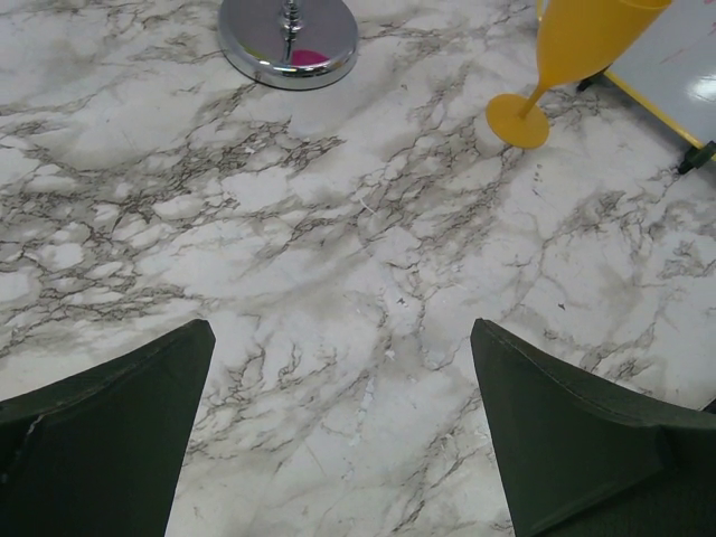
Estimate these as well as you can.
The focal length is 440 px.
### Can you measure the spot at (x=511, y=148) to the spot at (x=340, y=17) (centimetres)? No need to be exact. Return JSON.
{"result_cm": 23}

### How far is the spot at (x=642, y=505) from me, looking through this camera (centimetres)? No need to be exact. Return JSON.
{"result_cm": 6}

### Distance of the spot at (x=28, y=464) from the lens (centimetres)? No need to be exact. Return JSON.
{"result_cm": 7}

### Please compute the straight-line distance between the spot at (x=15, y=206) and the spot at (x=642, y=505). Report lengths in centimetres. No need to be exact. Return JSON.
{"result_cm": 43}

